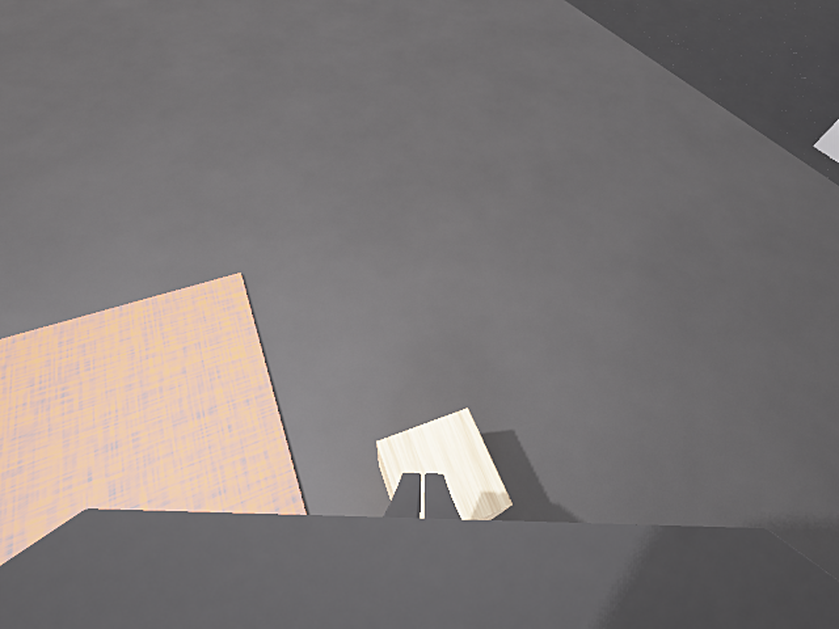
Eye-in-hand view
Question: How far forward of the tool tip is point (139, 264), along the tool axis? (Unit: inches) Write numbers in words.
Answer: Five inches

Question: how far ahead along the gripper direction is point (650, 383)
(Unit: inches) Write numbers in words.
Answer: Five inches

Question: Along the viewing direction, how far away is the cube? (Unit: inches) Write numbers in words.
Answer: Seven inches

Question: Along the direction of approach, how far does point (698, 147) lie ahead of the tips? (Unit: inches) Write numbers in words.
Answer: Ten inches

